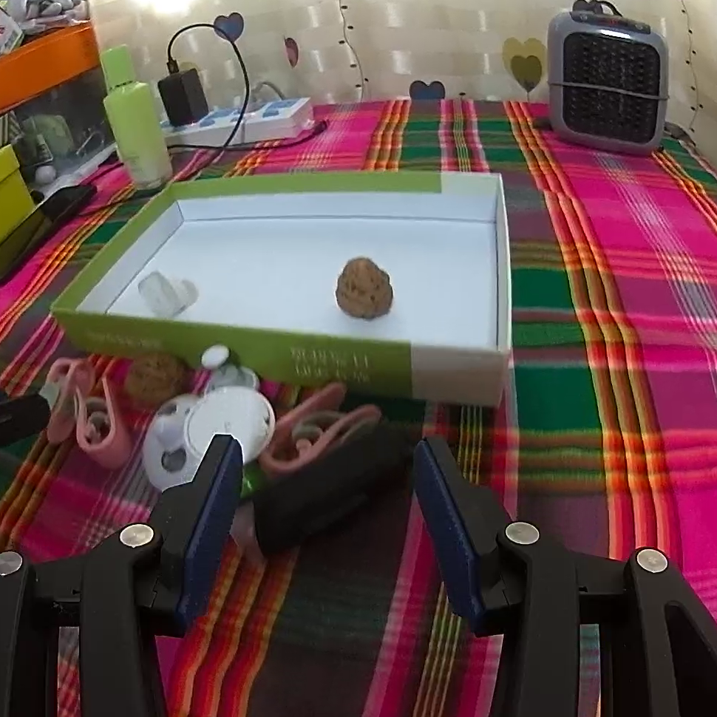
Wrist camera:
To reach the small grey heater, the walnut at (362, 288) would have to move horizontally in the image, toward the right.
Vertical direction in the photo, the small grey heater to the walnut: down.
